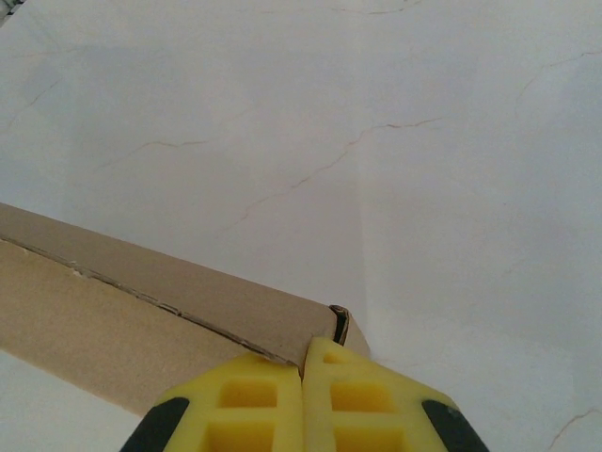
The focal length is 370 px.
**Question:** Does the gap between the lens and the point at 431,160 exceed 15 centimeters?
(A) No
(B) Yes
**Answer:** (B) Yes

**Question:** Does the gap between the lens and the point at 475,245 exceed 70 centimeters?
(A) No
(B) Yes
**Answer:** (A) No

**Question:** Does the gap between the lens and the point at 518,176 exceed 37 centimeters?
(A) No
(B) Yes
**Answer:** (A) No

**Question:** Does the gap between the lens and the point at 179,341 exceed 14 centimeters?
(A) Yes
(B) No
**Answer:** (B) No

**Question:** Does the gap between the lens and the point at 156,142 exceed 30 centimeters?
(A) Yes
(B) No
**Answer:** (A) Yes

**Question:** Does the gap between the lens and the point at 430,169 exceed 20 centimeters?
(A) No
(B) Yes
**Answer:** (B) Yes

